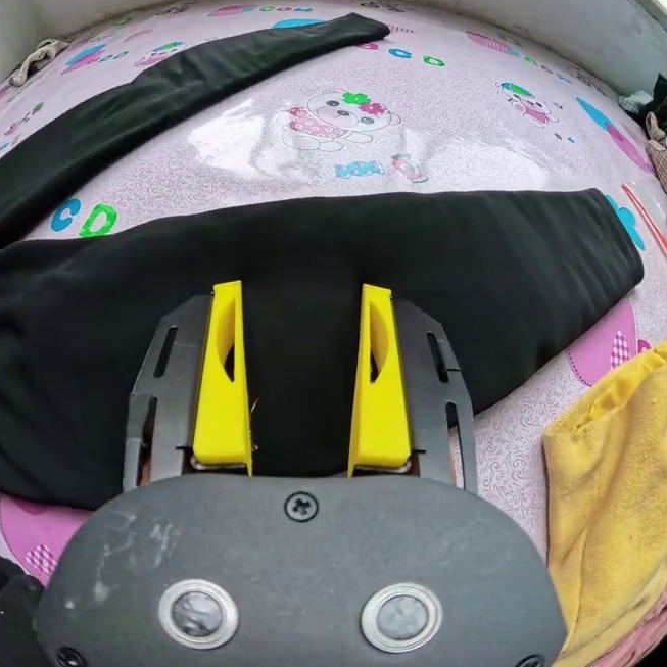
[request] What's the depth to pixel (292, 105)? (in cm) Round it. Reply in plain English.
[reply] Looks like 61cm.
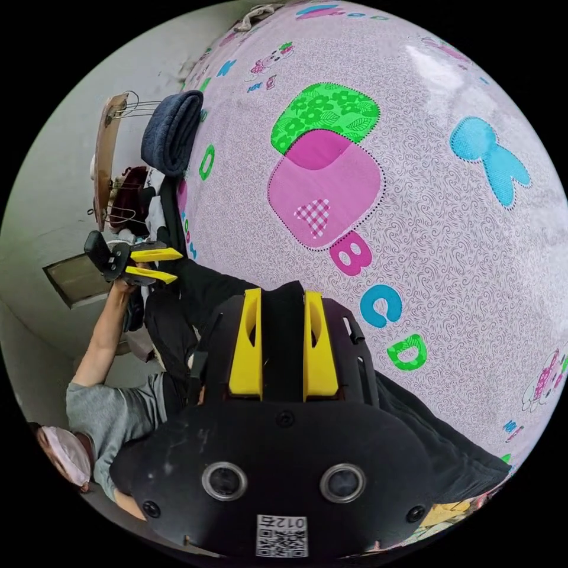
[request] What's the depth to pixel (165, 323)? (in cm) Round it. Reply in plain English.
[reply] Looks like 123cm.
